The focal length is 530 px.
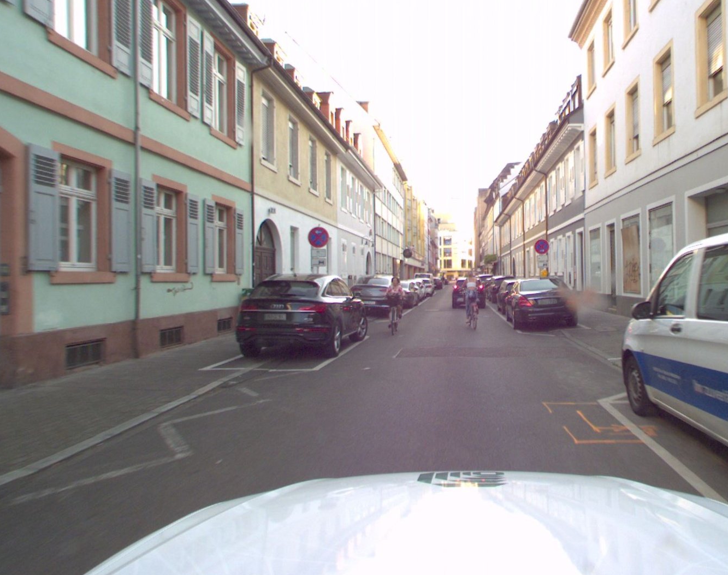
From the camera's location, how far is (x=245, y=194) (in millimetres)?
15861

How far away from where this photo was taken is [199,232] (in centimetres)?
1314

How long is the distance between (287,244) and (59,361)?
36.4 ft

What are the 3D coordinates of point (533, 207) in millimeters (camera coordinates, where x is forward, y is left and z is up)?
(35837, -12127, 5557)

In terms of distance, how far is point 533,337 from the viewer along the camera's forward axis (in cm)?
1303

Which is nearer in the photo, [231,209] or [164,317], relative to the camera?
[164,317]

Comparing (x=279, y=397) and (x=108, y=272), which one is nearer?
(x=279, y=397)

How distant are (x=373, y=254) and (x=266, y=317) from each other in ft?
91.5

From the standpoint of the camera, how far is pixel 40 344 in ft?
28.0

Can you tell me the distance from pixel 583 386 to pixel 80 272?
8188mm

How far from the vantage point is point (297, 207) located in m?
20.5

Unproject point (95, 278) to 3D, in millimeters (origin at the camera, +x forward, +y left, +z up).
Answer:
(9700, 4324, 165)

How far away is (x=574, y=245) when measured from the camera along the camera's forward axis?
2377cm

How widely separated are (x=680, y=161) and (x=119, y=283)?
1237 centimetres

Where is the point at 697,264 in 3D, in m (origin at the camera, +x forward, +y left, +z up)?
(4.00, -2.77, 0.18)

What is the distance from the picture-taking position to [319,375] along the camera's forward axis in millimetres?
8715

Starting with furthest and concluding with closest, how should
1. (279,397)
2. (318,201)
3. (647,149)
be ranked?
(318,201) > (647,149) > (279,397)

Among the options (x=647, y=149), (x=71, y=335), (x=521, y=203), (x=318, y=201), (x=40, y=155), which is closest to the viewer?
(x=40, y=155)

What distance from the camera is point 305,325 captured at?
10.1 m

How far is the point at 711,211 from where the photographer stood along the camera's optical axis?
36.5ft

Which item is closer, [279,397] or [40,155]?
[279,397]

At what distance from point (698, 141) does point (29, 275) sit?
12835 millimetres

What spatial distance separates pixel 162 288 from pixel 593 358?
8.71 metres
